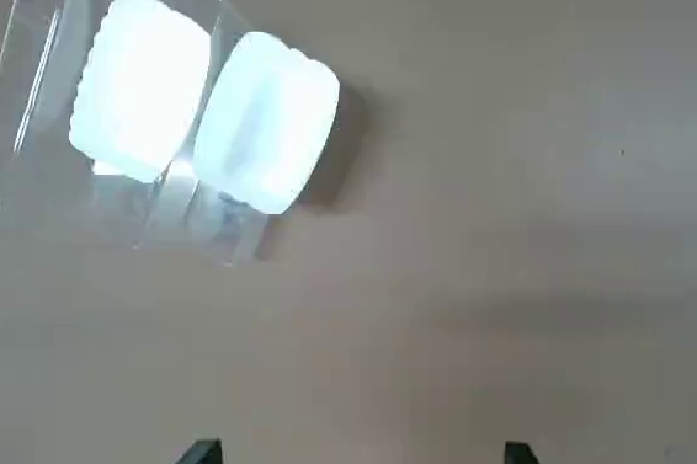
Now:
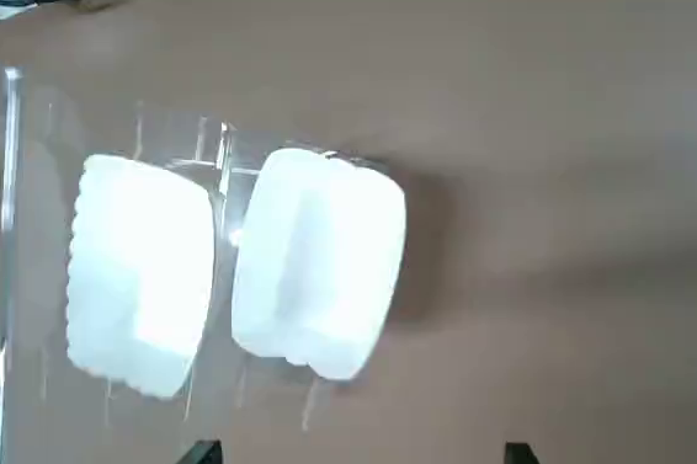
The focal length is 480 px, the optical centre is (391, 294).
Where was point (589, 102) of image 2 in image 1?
[472, 64]
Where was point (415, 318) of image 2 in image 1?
[325, 201]
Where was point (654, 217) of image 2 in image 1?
[502, 153]
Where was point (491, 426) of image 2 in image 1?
[370, 293]
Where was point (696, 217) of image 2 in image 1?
[527, 158]
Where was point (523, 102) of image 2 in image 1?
[429, 54]
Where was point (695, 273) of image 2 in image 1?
[522, 198]
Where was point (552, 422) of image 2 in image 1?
[414, 294]
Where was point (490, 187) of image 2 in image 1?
[397, 111]
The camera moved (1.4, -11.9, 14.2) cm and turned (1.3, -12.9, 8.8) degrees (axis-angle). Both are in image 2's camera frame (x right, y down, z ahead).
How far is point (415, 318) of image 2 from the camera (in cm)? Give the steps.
Match in image 1: (325, 201)
Lens distortion: small
Without the rotation = (325, 201) rotated by (-1.3, 12.9, -8.8) degrees = (421, 216)
Disparity in y = 216 - 318 = -102 px
Pixels from centre = 216 - 294 = -78 px
Depth = (focal length × move down - pixels from centre × move ahead) / disparity = (480 × (-11.9) - (-78) × 14.2) / (-102) = (-5712 - (-1107.6)) / (-102) = -4604.4 / (-102) = 45.1 cm
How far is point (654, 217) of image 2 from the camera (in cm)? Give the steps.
Match in image 1: (502, 153)
Lens distortion: small
Without the rotation = (502, 153) rotated by (-1.3, 12.9, -8.8) degrees = (598, 129)
Disparity in y = 129 - 217 = -88 px
Pixels from centre = 129 - 294 = -165 px
Depth = (focal length × move down - pixels from centre × move ahead) / disparity = (480 × (-11.9) - (-165) × 14.2) / (-88) = (-5712 - (-2343)) / (-88) = -3369 / (-88) = 38.3 cm
